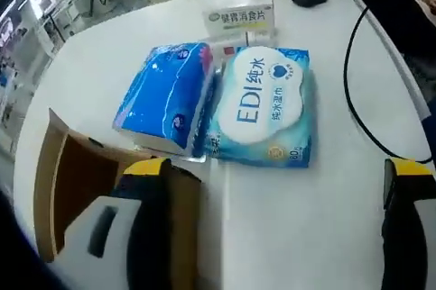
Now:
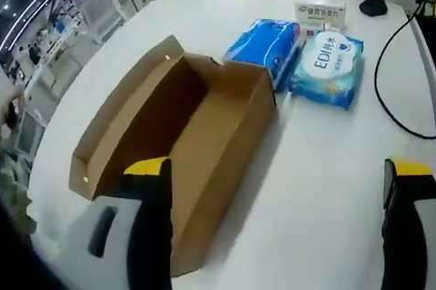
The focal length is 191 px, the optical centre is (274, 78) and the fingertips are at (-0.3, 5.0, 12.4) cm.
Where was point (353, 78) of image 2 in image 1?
[306, 123]
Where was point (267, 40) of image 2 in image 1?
[164, 83]
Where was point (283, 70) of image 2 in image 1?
[198, 124]
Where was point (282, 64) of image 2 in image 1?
[192, 118]
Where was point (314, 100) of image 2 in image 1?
[253, 165]
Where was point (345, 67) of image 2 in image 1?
[289, 111]
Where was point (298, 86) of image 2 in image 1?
[221, 154]
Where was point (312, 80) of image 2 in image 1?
[240, 146]
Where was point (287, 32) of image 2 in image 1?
[190, 65]
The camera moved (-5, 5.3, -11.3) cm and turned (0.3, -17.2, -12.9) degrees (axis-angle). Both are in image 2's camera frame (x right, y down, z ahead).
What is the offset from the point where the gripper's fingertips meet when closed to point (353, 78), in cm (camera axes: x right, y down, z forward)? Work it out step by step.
In image 1: (306, 123)
Lens distortion: small
Without the rotation = (306, 123) rotated by (-0.3, 17.2, 12.9) degrees = (357, 142)
Disparity in y = 142 - 78 = 64 px
Pixels from centre = 142 - 78 = 64 px
Depth = (focal length * move down - pixels from centre * move ahead) / disparity = (191 * 5.3 - 64 * (-11.3)) / 64 = (1012.3 - (-723.2)) / 64 = 1735.5 / 64 = 27.1 cm
Right of the camera ~ 11.8 cm
Down from the camera ~ 0.1 cm
From the fingertips = (right, down, depth) - fingertips = (11.8, 0.1, 27.1) - (-0.3, 5.0, 12.4) = (12.1, -4.9, 14.7) cm
Is that point where the fingertips would close? no
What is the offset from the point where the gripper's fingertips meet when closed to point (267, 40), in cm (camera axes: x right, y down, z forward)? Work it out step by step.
In image 1: (164, 83)
Lens distortion: too large to triangulate
Estimated depth ~ 32.3 cm
Right of the camera ~ -1.2 cm
Down from the camera ~ -6.6 cm
From the fingertips = (right, down, depth) - fingertips = (-1.2, -6.6, 32.3) - (-0.3, 5.0, 12.4) = (-0.9, -11.6, 19.9) cm
Is that point where the fingertips would close? no
